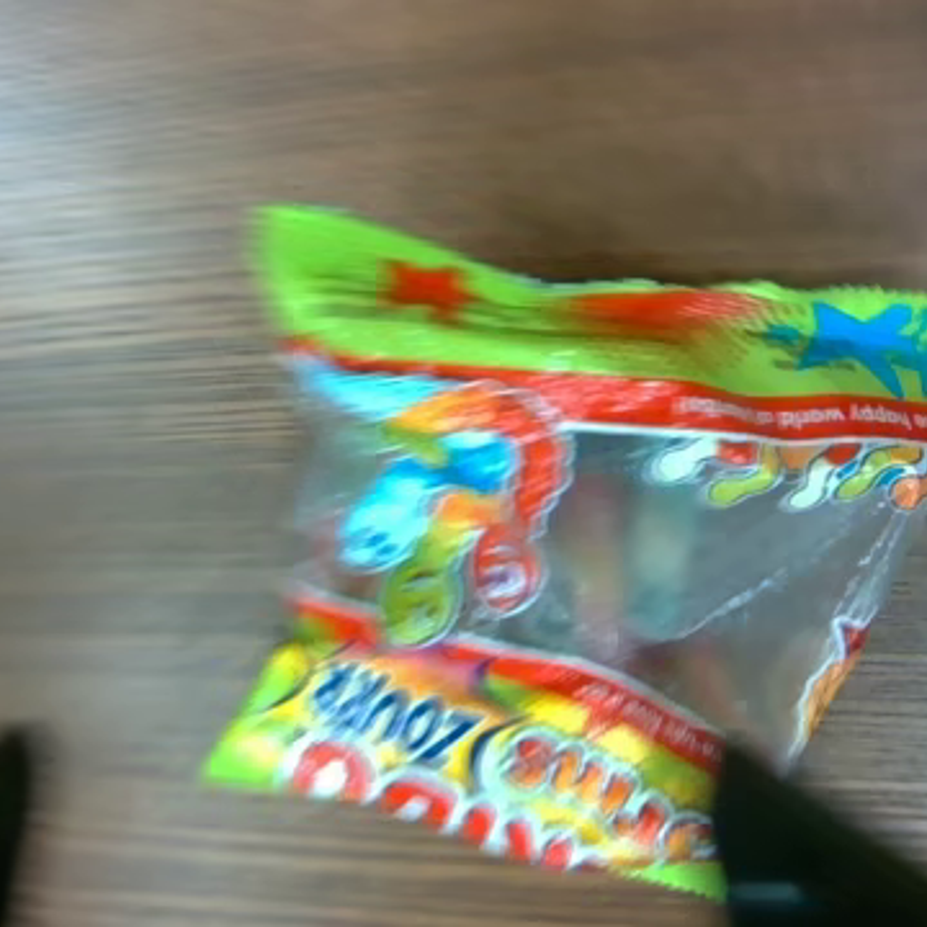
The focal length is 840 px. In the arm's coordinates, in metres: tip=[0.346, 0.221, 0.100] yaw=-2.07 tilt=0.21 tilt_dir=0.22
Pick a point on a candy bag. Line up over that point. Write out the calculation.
Candy bag: pixel (521, 544)
Going straight down, the gripper lands at: (425, 524)
Offset right in the image ≈ 0.020 m
Offset up in the image ≈ -0.004 m
Image right, in the arm's axes = (cos(yaw), sin(yaw)) = (cos(-2.07), sin(-2.07)) = (-0.479, -0.878)
Image up, in the arm's axes = (-sin(yaw), cos(yaw)) = (0.878, -0.479)
Move = offset right × image right + offset up × image up = 0.020 × (-0.479, -0.878) + (-0.004) × (0.878, -0.479) = (-0.013, -0.016) m
New position = tip + move = (0.346, 0.221) + (-0.013, -0.016) = (0.333, 0.205) m
Distance to move = √((-0.013)² + (-0.016)²) = 0.021 m
Lined up already (within 0.02 m)? 0.021 ≥ 0.02, so no
